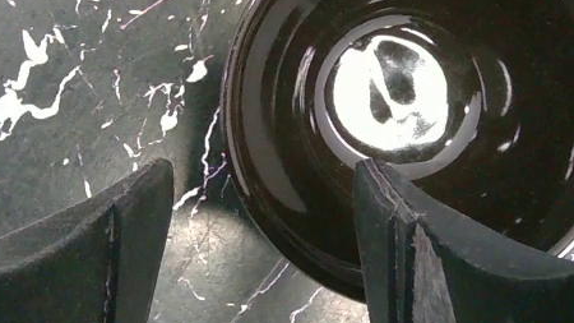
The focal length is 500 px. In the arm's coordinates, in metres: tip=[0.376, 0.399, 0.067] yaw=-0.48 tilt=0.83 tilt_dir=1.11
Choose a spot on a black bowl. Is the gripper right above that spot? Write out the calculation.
Black bowl: at (433, 36)
Going straight down, the gripper lands at: (263, 167)
Offset right in the picture ≈ 0.057 m
Offset up in the picture ≈ 0.041 m
Picture right, in the arm's axes = (cos(yaw), sin(yaw)) = (cos(-0.48), sin(-0.48)) = (0.887, -0.462)
Picture up, in the arm's axes = (-sin(yaw), cos(yaw)) = (0.462, 0.887)
Move = offset right × picture right + offset up × picture up = 0.057 × (0.887, -0.462) + 0.041 × (0.462, 0.887) = (0.070, 0.010) m
Target = tip + move = (0.376, 0.399) + (0.070, 0.010) = (0.446, 0.409) m
Length of the move = √(0.070² + 0.010²) = 0.071 m
Lined up (within 0.02 m)? 0.071 ≥ 0.02, so no
